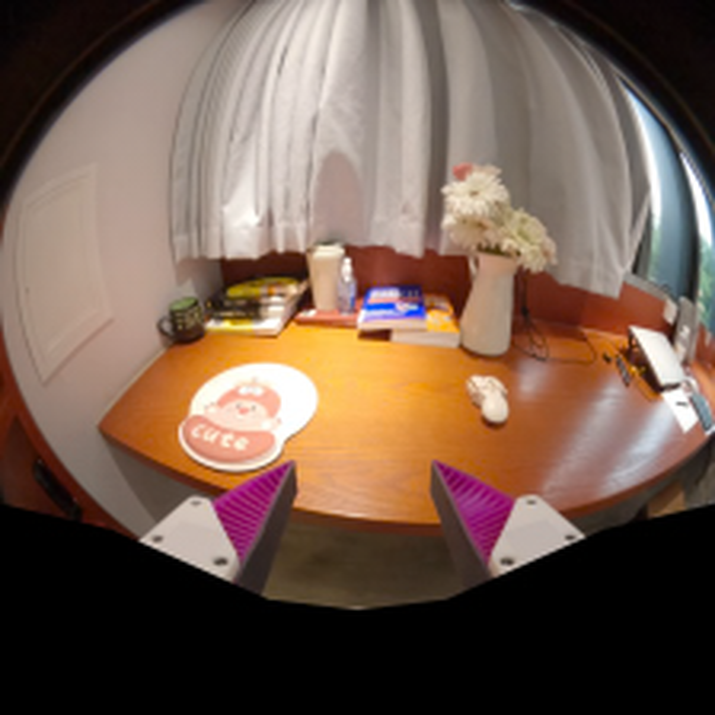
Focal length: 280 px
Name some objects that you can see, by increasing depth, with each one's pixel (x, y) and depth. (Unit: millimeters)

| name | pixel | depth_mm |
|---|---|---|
| white computer mouse | [493, 406] | 385 |
| cartoon mouse pad | [237, 422] | 392 |
| white flower vase | [486, 320] | 532 |
| dark green mug | [186, 317] | 573 |
| stack of books | [442, 330] | 576 |
| beige tumbler | [323, 263] | 611 |
| clear plastic bottle | [346, 282] | 619 |
| blue book | [403, 304] | 634 |
| stack of books | [260, 304] | 642 |
| black cable | [534, 333] | 651 |

